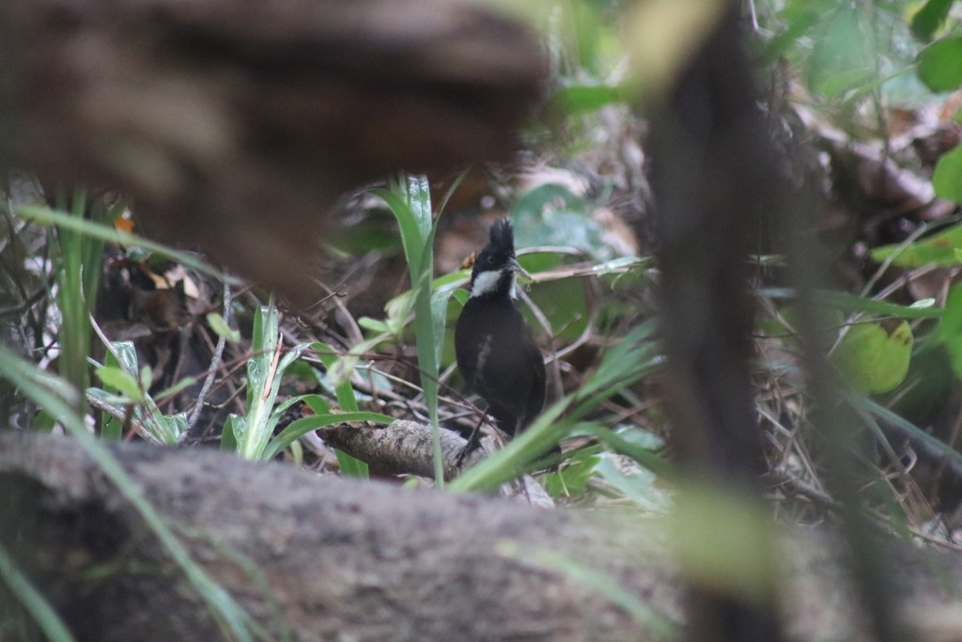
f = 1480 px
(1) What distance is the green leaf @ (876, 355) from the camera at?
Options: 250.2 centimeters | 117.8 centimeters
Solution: 117.8 centimeters
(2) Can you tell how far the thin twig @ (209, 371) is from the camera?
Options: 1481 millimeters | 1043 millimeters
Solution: 1043 millimeters
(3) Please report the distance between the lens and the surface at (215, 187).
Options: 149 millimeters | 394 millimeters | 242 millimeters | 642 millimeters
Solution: 642 millimeters
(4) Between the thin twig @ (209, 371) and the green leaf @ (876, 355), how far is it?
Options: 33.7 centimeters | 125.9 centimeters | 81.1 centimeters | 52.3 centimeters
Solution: 52.3 centimeters
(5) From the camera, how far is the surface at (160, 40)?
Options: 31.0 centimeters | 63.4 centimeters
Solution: 63.4 centimeters
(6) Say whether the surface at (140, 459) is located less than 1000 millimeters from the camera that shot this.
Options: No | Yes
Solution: Yes
